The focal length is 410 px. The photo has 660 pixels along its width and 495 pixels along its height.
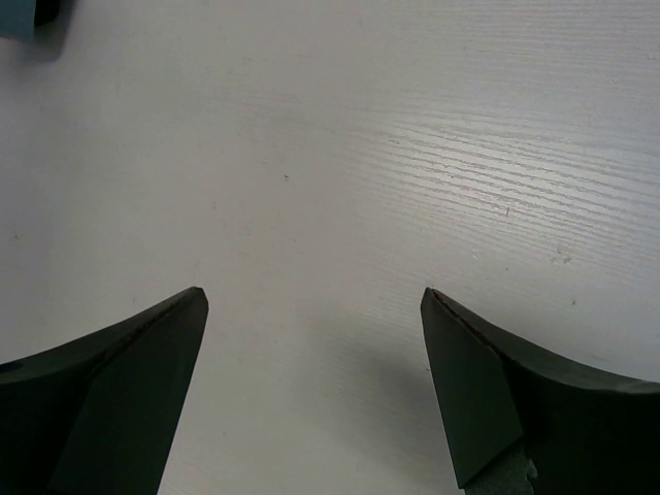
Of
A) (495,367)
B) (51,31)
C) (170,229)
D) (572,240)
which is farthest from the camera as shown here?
(51,31)

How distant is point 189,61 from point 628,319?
361 mm

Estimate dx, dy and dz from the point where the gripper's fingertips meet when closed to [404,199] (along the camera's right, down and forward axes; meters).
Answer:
(0.054, -0.051, 0.108)

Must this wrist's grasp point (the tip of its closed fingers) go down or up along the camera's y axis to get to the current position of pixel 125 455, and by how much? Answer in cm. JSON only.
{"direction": "down", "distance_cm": 3.0}

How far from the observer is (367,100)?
269 millimetres

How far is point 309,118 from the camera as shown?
0.944 feet

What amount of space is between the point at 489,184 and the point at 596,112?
0.064 metres

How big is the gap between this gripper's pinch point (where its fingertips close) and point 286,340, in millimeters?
156

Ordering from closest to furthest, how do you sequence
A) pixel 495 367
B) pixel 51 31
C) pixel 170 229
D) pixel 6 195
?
pixel 495 367 → pixel 170 229 → pixel 51 31 → pixel 6 195

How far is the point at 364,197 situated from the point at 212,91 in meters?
0.162

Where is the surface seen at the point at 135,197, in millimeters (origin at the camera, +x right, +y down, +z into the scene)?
(-177, -51, 365)

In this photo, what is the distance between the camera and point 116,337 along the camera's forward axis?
0.094 meters

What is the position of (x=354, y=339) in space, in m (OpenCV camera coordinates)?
(0.016, 0.058, 0.272)

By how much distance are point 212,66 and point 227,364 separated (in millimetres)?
241

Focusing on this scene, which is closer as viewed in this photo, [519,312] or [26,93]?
[519,312]

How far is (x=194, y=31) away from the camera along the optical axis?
336 mm

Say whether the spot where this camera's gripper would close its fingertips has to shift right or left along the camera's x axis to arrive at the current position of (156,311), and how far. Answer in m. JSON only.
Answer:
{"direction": "left", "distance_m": 0.043}

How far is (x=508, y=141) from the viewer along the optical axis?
0.759 feet

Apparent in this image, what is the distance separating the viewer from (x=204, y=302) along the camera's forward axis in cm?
15.2

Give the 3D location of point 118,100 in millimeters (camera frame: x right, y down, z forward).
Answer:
(-200, -144, 376)

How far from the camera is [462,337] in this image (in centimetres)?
10.5

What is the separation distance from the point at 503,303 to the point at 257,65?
245mm

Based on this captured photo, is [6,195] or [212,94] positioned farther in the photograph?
[6,195]

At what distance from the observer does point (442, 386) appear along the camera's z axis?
0.407ft

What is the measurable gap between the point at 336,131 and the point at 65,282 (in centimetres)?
32.5

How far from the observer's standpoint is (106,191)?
0.383 metres
